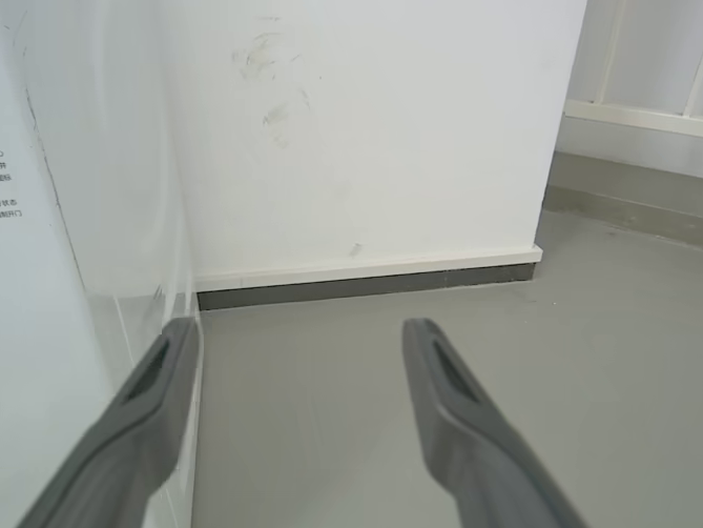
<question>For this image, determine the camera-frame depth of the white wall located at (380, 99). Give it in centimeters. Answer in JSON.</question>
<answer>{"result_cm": 89.6}</answer>
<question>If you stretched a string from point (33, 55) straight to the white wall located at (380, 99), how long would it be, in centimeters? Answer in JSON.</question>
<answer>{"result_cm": 68.8}</answer>
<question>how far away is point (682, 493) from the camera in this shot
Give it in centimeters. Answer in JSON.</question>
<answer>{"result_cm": 68.1}</answer>
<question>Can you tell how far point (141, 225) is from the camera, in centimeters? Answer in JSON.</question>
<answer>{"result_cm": 48.7}</answer>
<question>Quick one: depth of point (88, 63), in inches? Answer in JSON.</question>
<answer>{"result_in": 14.5}</answer>
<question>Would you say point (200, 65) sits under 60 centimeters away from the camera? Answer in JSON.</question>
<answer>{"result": false}</answer>
